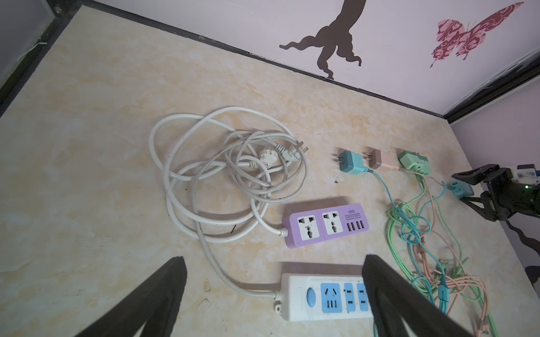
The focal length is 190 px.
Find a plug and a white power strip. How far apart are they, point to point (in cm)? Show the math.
Plug: at (351, 163), depth ≈ 40.7 cm
White power strip: at (319, 297), depth ≈ 27.0 cm
Gap across the image ≈ 20.6 cm
Depth gap = 40.7 − 27.0 = 13.7 cm
Distance = √(gap across the image² + depth gap²) = √(20.6² + 13.7²) = 24.7 cm
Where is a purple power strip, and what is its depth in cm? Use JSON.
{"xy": [321, 225], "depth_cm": 31.7}
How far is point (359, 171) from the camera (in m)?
0.419
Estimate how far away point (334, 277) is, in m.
0.290
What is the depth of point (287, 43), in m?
0.495
